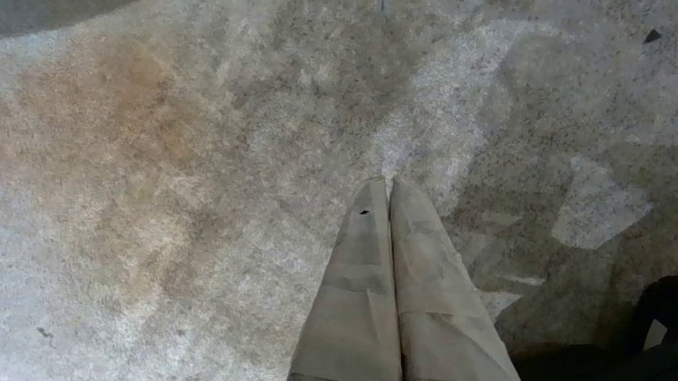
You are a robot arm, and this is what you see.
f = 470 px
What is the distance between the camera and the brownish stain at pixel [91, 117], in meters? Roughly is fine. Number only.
0.47
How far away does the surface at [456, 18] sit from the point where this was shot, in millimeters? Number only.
437
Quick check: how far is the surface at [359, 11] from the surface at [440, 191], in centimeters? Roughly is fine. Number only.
19
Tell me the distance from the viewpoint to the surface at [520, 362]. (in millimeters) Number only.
506
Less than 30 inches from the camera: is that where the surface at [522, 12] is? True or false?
True
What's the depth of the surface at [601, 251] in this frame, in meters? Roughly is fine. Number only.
0.48
